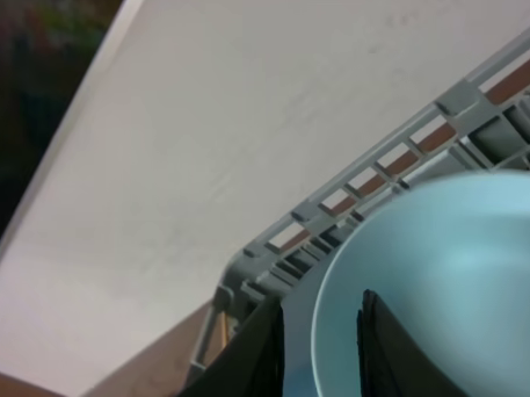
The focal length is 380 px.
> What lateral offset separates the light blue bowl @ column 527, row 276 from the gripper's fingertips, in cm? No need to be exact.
Right: 8 centimetres
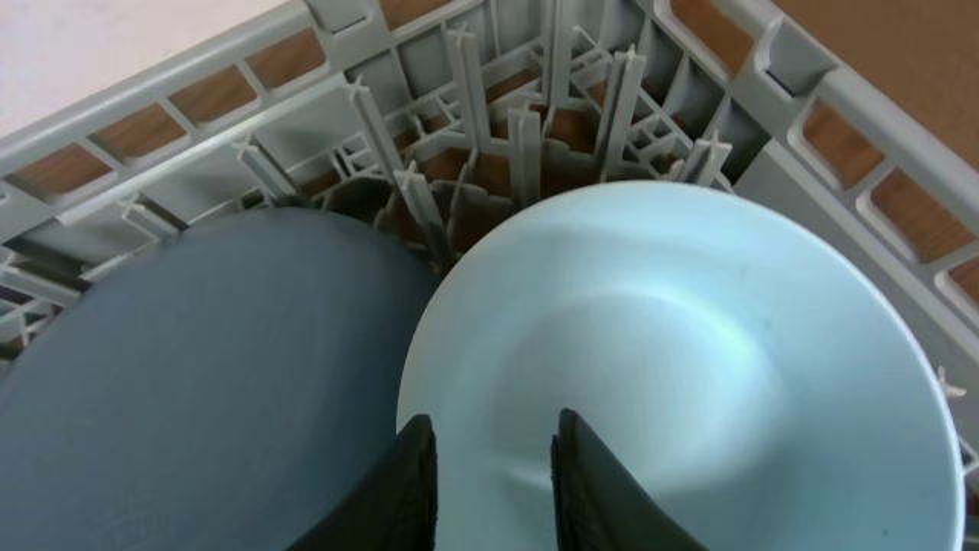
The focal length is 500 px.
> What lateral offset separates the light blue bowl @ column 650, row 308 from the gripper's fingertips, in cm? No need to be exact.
Right: 4 centimetres
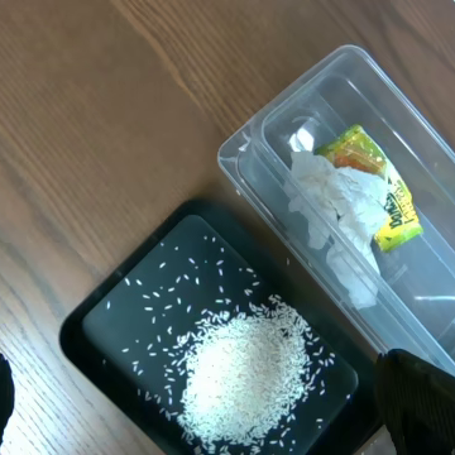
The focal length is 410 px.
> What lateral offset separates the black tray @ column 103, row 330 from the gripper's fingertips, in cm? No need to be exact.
Left: 8 centimetres
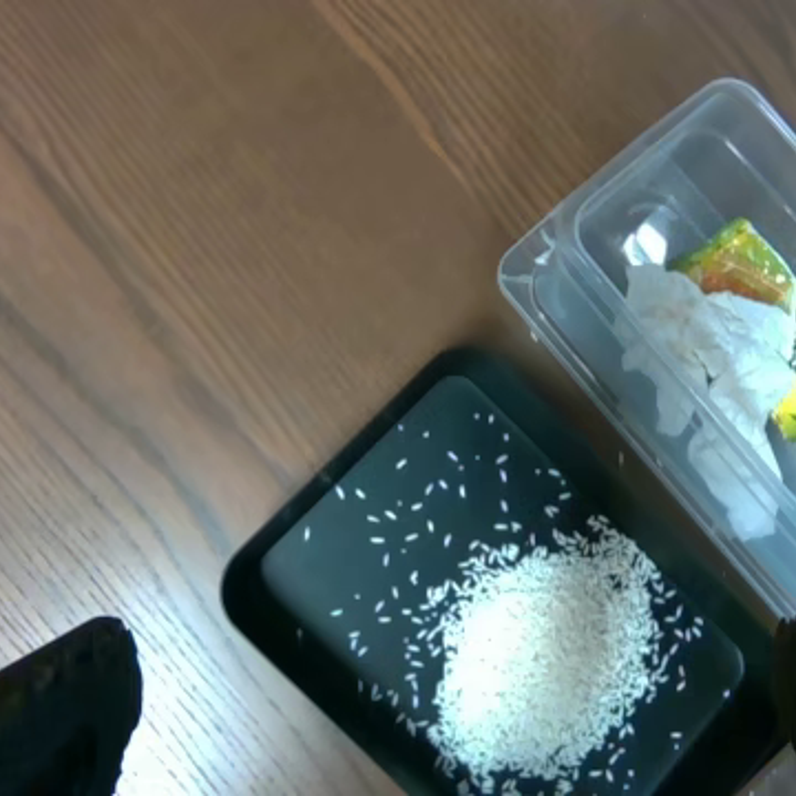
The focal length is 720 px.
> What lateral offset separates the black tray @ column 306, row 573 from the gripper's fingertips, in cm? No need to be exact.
Left: 8 centimetres
